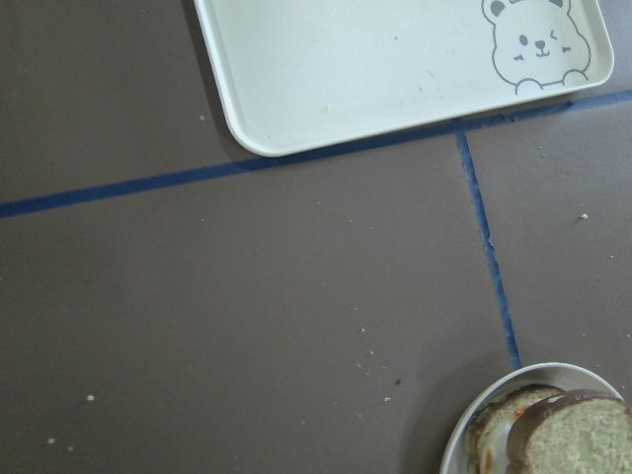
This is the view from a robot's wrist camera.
(1) What distance separates the spot at pixel 298,268 from the camera? Use a full sentence.
Solution: In camera coordinates, the spot at pixel 298,268 has a depth of 14.0 inches.
(2) Depth reading at the spot at pixel 255,62? Use a full sentence.
Solution: The depth of the spot at pixel 255,62 is 14.1 inches.
(3) Next, the distance between the spot at pixel 461,353 and the spot at pixel 298,268. Use a full sentence.
Solution: The segment joining the spot at pixel 461,353 and the spot at pixel 298,268 has a length of 6.2 inches.
(4) Determine whether the spot at pixel 451,417 is located at a distance greater than 30 inches from the camera.
Solution: Nope.
(5) how far is the spot at pixel 451,417 from the spot at pixel 563,128 in real life
Use a full sentence.
Solution: The real-world distance between the spot at pixel 563,128 and the spot at pixel 451,417 is approximately 11.2 inches.
(6) The spot at pixel 563,128 and the spot at pixel 317,402: which one is nearer to the camera? Use a full sentence.
Solution: Comparing the spot at pixel 563,128 with the spot at pixel 317,402, the nearer to the camera is the spot at pixel 317,402.
